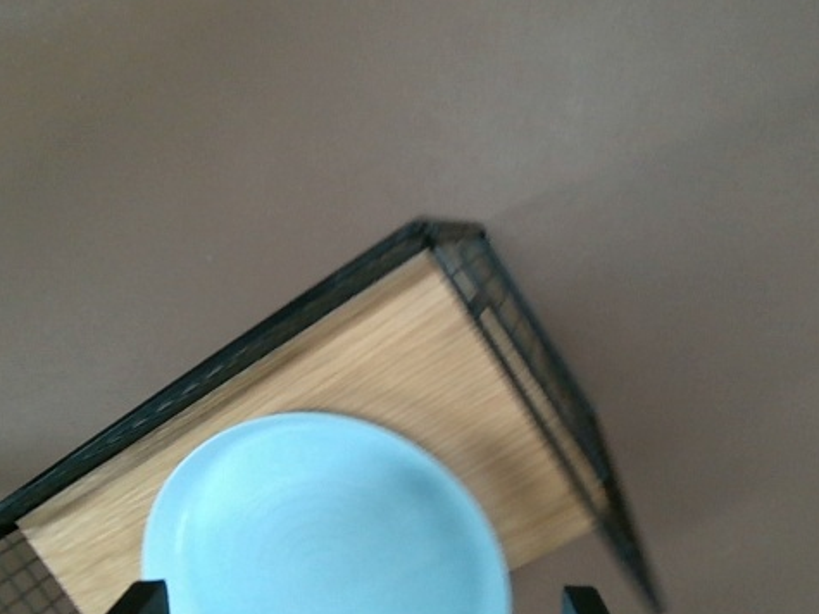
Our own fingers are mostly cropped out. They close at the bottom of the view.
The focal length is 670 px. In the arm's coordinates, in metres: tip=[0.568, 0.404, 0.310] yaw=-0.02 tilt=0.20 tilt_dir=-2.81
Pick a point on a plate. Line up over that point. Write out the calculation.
Plate: at (333, 568)
Where the gripper would land: (454, 420)
Gap right in the image ≈ -0.058 m
Gap up in the image ≈ -0.074 m
Image right, in the arm's axes = (cos(yaw), sin(yaw)) = (cos(-0.02), sin(-0.02)) = (1.000, -0.020)
Image up, in the arm's axes = (-sin(yaw), cos(yaw)) = (0.020, 1.000)
Move = gap right × image right + gap up × image up = -0.058 × (1.000, -0.020) + (-0.074) × (0.020, 1.000) = (-0.059, -0.073) m
Goal = tip + move = (0.568, 0.404) + (-0.059, -0.073) = (0.509, 0.331) m
Distance to move = √((-0.059)² + (-0.073)²) = 0.094 m
Lined up before moving (within 0.02 m)? 0.094 ≥ 0.02, so no
